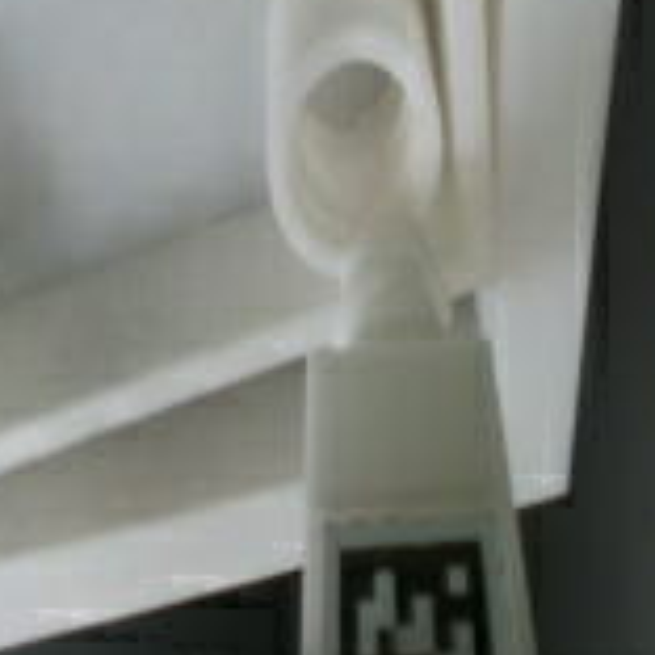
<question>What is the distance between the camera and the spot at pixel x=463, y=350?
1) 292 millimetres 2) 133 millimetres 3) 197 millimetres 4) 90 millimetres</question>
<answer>4)</answer>
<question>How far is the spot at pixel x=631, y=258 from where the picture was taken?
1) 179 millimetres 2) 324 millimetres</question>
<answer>1)</answer>
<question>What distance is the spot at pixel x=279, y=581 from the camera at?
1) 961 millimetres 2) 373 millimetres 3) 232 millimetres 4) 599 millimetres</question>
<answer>3)</answer>
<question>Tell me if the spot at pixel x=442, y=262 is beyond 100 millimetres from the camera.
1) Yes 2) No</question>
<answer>1)</answer>
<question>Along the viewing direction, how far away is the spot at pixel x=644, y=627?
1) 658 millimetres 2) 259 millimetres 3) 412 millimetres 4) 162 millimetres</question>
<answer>2)</answer>
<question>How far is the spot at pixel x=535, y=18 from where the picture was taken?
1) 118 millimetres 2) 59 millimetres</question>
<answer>1)</answer>
